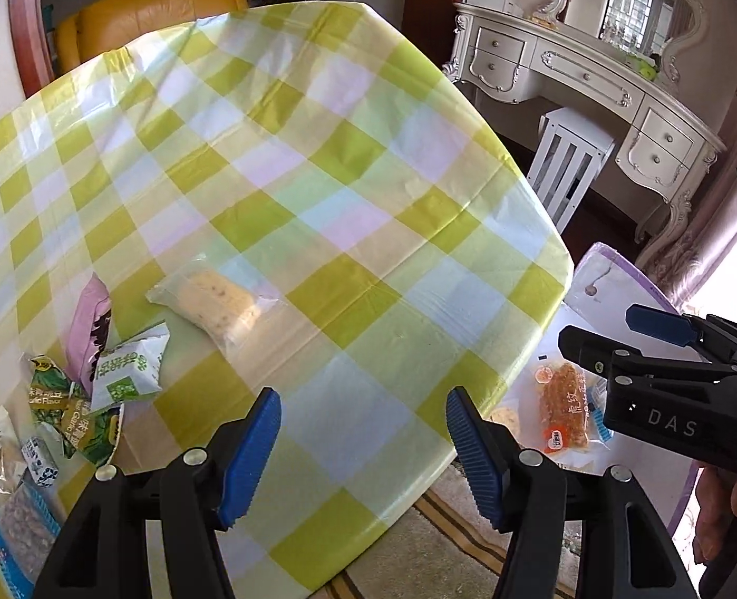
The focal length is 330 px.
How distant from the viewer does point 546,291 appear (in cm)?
23.7

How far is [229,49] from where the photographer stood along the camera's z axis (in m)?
0.33

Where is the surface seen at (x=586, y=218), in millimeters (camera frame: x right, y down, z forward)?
(1123, -431, 1367)

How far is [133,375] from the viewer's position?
137 mm

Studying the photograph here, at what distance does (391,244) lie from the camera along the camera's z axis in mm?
248

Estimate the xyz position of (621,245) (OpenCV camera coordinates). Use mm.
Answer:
(1311, -292, 1292)

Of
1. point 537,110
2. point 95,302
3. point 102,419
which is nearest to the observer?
point 102,419

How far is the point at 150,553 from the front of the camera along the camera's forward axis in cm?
10.9

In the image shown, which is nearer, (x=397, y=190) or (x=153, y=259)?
(x=153, y=259)

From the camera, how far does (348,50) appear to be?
260 mm

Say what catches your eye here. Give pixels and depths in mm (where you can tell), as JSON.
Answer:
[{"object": "striped rug", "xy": [415, 583], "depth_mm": 107}, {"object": "white-green packet", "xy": [128, 370], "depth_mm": 137}, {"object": "pink packet", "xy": [88, 325], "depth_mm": 151}, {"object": "checked table", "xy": [341, 184], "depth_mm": 284}, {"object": "clear cake packet", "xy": [215, 305]}]

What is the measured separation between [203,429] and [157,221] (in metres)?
0.20

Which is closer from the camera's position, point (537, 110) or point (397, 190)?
point (397, 190)

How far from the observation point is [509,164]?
0.25 meters

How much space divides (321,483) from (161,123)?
0.43m

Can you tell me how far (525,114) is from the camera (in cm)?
139.0

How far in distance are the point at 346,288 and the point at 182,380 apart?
124 mm

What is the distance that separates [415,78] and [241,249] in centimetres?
22.1
